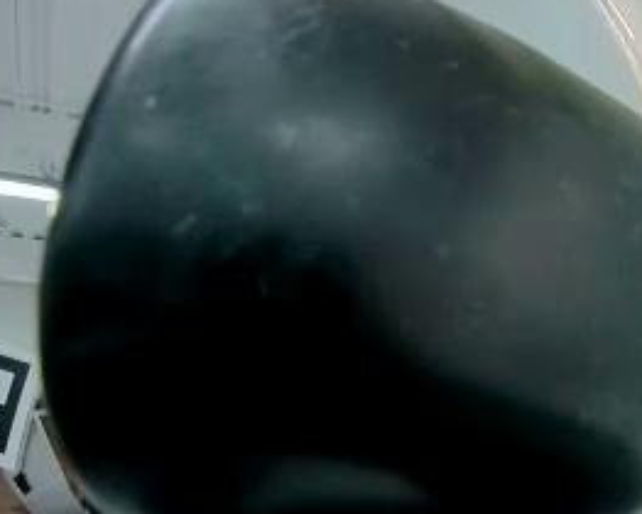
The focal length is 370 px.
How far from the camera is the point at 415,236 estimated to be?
0.175 feet

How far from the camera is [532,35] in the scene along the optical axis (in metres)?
0.637

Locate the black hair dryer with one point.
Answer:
(400,253)

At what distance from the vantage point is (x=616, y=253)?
0.052 m

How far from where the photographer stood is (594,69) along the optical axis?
1.633ft
